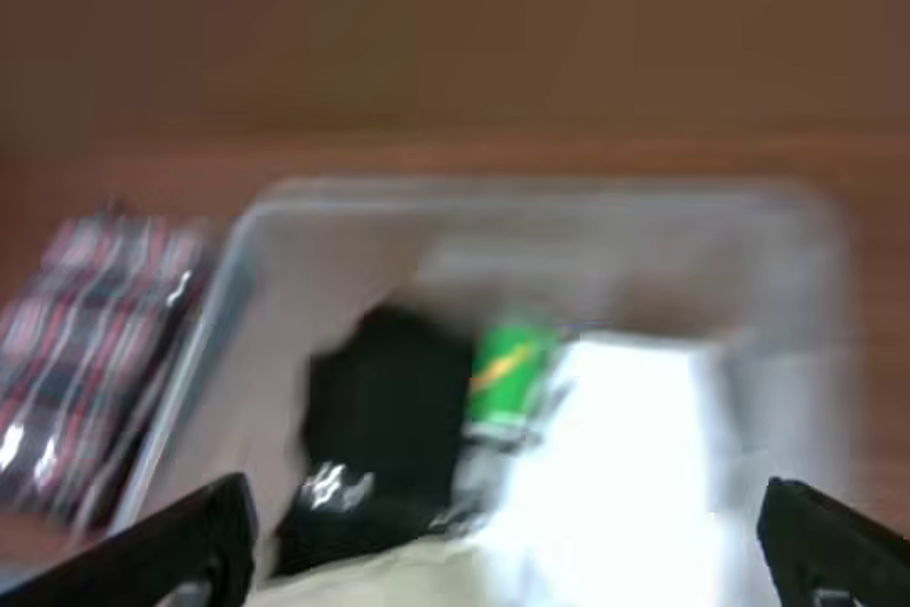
I'm aiming for the plaid cloth located at [74, 338]: left or right from here? Left
Estimate the distance from the fingertips to the black garment located at [388, 385]. 21.3 cm
Would moving the gripper 10 cm in its pointing direction leave it still before the plaid cloth located at [74, 338]? Answer yes or no. Yes
